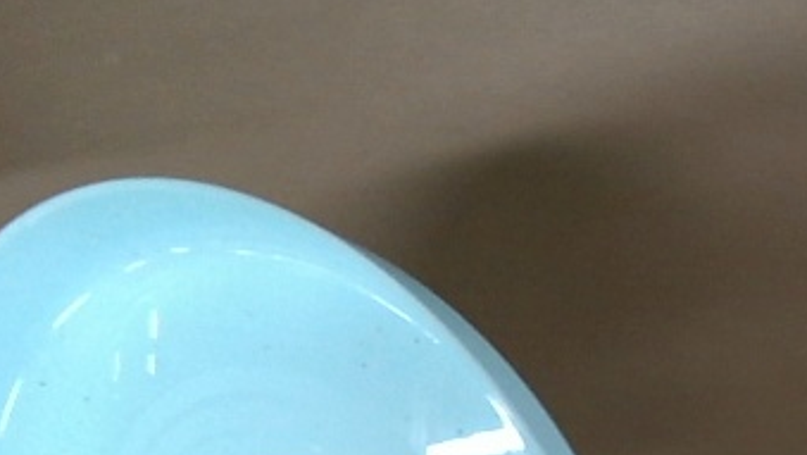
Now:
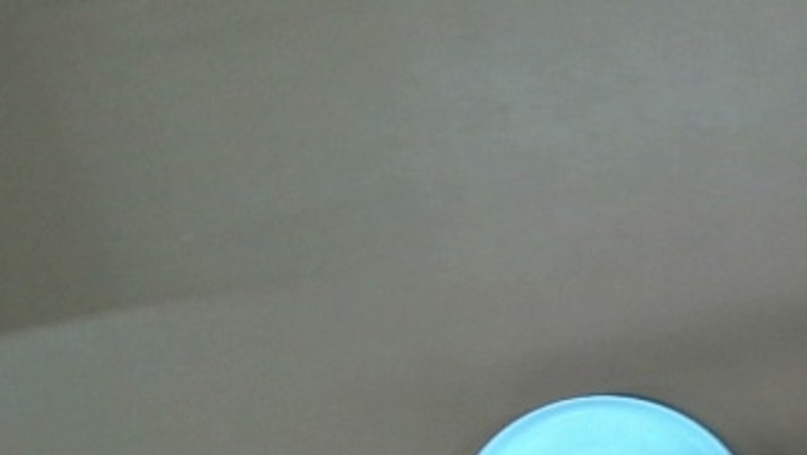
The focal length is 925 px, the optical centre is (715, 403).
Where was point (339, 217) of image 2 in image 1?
[327, 20]
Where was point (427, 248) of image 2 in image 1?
[461, 66]
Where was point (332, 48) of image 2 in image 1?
out of view
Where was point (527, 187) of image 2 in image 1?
out of view
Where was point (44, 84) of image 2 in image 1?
out of view
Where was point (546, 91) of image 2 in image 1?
out of view
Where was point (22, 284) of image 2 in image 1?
out of view
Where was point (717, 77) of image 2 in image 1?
out of view
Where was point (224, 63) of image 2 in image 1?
out of view
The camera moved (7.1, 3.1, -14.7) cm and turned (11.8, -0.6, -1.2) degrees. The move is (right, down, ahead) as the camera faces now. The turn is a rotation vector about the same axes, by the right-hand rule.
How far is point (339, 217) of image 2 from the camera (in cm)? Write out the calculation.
Match in image 1: (327, 20)
Lens distortion: small
Without the rotation = (327, 20) rotated by (-11.8, 0.6, 1.2) degrees = (367, 222)
Disparity in x = 367 - 339 = 28 px
Pixels from centre = 367 - 715 = -348 px
Depth = (focal length × move right - pixels from centre × move ahead) / disparity = (925 × 7.1 - (-348) × (-14.7)) / 28 = (6567.5 - 5115.6) / 28 = 1451.9 / 28 = 51.9 cm
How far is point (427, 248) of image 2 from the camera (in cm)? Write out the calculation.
Match in image 1: (461, 66)
Lens distortion: small
Without the rotation = (461, 66) rotated by (-11.8, 0.6, 1.2) degrees = (489, 265)
Disparity in x = 489 - 427 = 62 px
Pixels from centre = 489 - 715 = -226 px
Depth = (focal length × move right - pixels from centre × move ahead) / disparity = (925 × 7.1 - (-226) × (-14.7)) / 62 = (6567.5 - 3322.2) / 62 = 3245.3 / 62 = 52.3 cm
